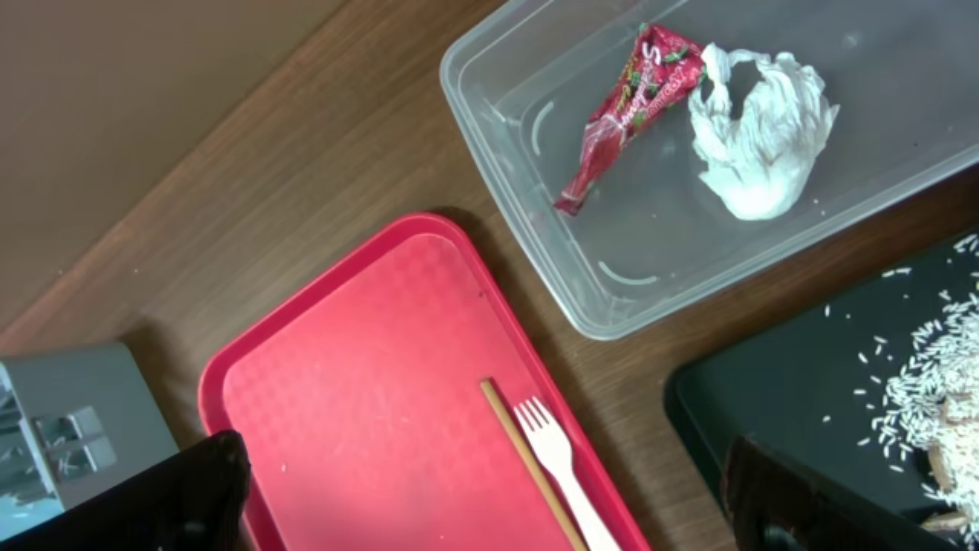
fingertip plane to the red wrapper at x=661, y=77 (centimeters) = 27.6
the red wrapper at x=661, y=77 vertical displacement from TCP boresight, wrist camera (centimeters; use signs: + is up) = 5.4
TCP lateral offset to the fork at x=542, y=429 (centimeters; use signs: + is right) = 3.9
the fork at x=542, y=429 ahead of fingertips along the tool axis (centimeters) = 20.4
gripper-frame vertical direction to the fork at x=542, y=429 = down
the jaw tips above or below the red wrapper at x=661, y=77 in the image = below
